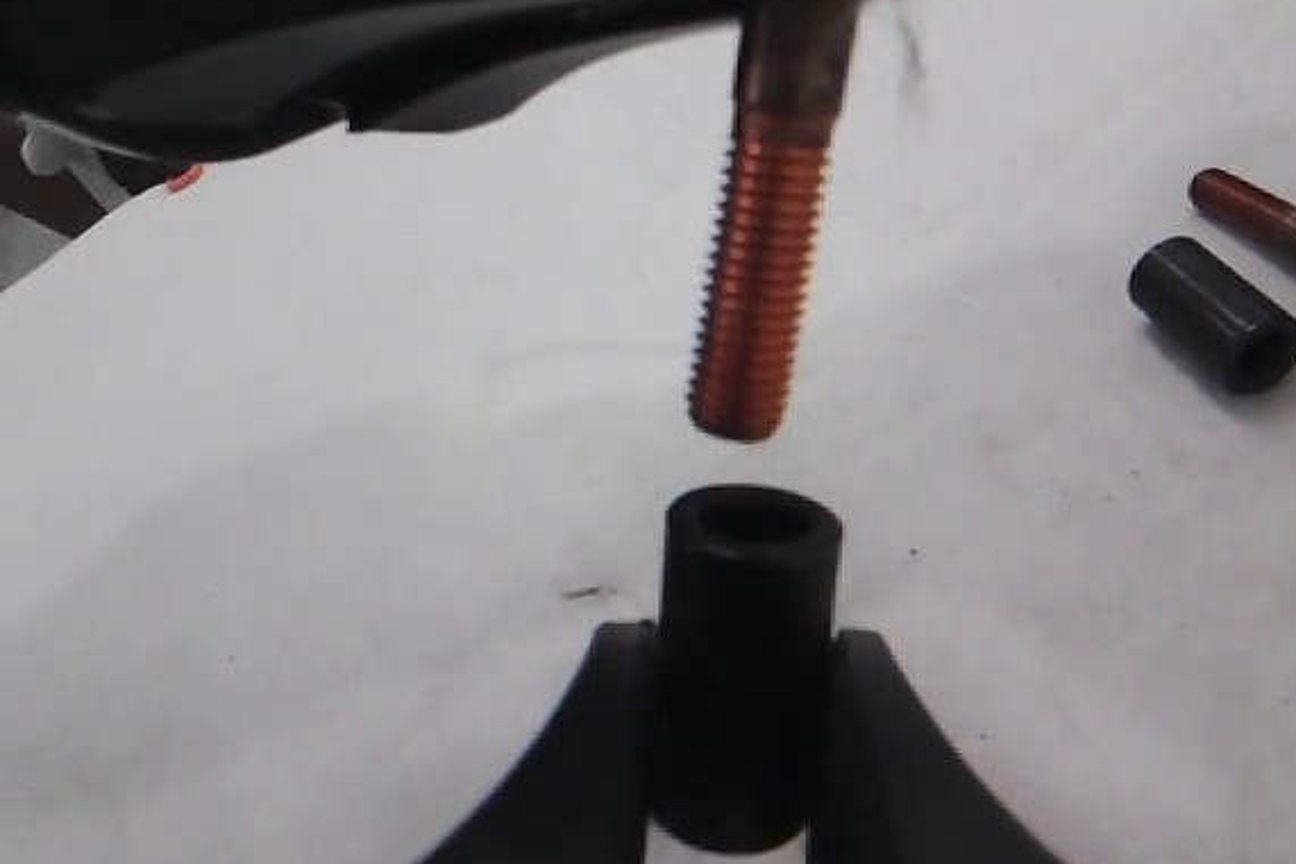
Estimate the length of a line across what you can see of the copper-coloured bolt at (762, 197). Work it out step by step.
Physical span ≈ 1.0 cm
Edge pixels: (722, 190), (822, 208)
Span in pixels = √((822 − 722)² + (208 − 190)²) = 102 px
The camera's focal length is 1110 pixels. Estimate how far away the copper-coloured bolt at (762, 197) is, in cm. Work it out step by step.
Distance = focal length × physical span / span in pixels = 1110 × 1.0 / 102 = 10.9 cm
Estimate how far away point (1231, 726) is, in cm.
18.1
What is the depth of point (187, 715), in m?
0.285
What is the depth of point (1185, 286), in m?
0.227
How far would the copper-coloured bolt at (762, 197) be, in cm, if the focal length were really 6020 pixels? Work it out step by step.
Distance = focal length × physical span / span in pixels = 6020 × 1.0 / 102 = 59.0 cm
